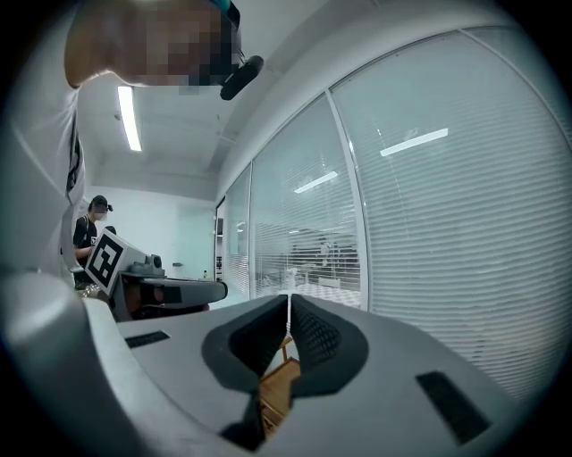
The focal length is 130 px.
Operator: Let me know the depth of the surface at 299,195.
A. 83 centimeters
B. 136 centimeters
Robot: A.
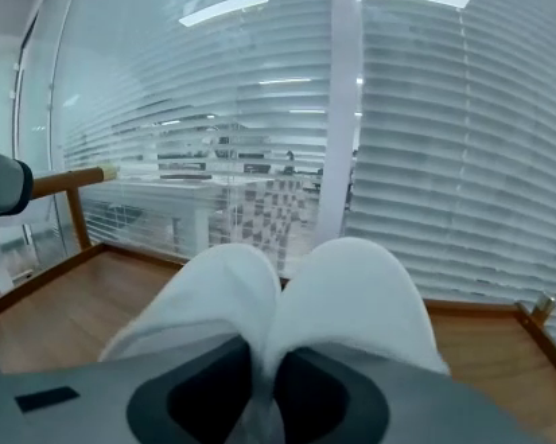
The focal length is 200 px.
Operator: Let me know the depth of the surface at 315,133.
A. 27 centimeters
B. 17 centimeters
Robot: A.
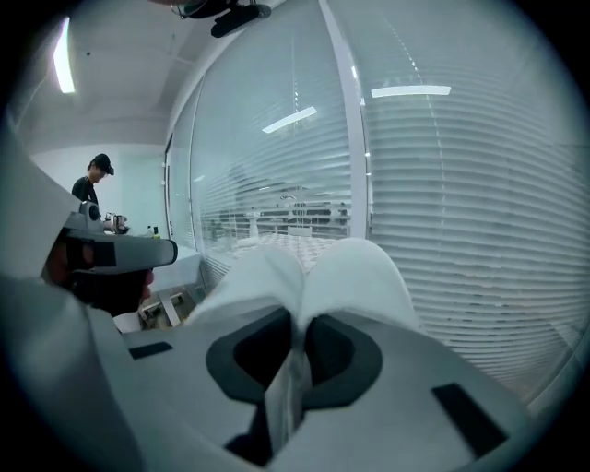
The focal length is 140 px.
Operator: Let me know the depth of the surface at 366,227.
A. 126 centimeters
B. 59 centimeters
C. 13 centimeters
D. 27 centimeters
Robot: D.
